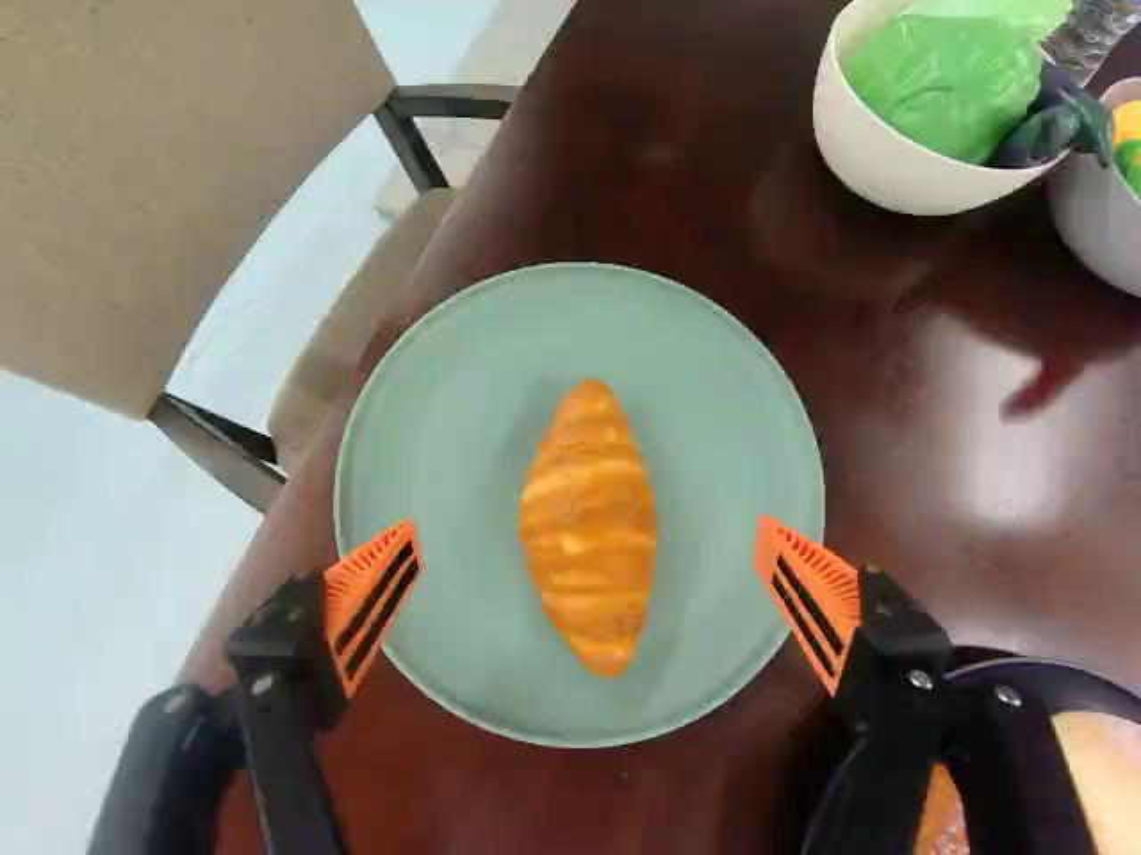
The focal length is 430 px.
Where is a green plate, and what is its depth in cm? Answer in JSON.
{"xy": [722, 392], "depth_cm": 25.1}
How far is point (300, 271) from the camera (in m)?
1.146
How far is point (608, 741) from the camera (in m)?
0.193
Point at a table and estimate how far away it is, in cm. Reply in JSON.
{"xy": [687, 125], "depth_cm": 32.3}
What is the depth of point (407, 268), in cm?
62.4
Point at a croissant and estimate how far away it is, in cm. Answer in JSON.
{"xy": [589, 526], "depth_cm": 19.1}
